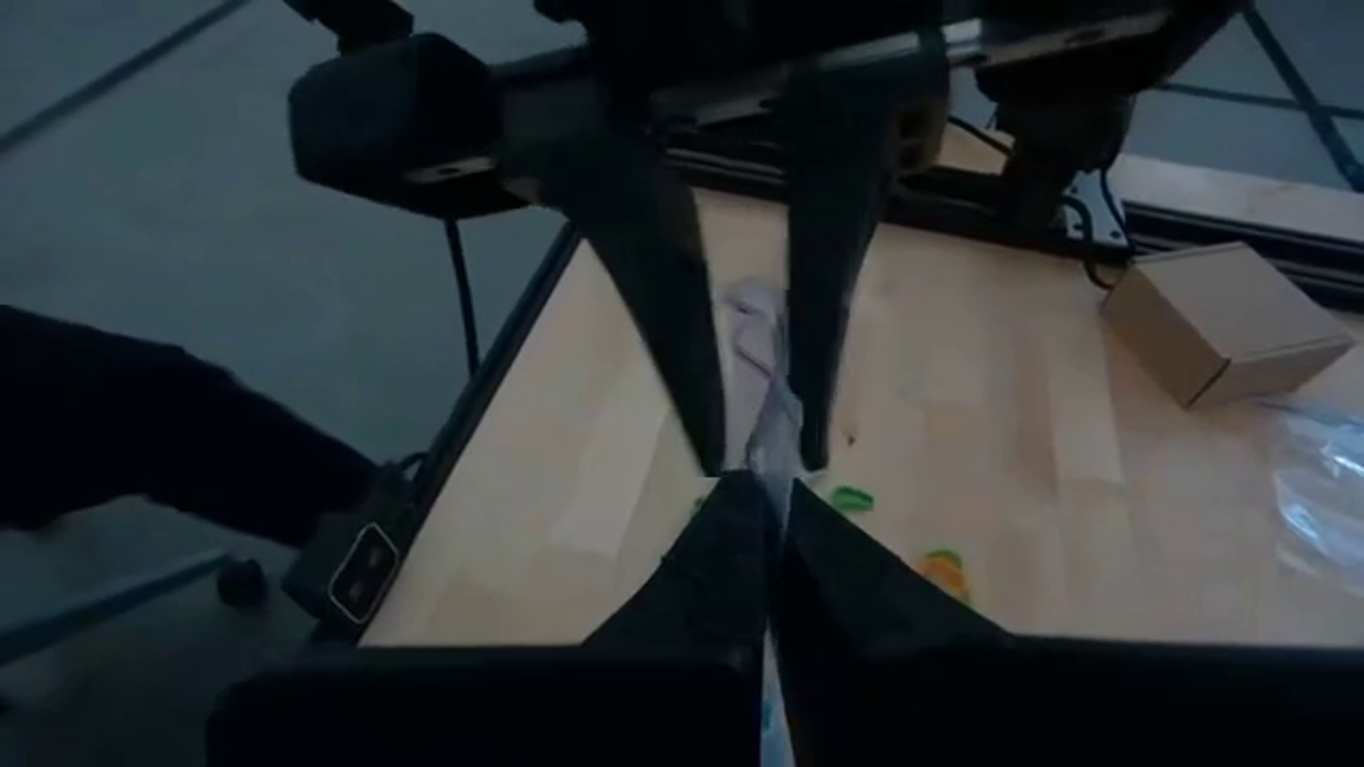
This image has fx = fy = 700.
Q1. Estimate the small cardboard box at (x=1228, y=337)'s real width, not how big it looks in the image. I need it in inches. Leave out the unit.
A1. 5.0

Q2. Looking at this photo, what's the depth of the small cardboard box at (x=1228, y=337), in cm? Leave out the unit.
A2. 46.3

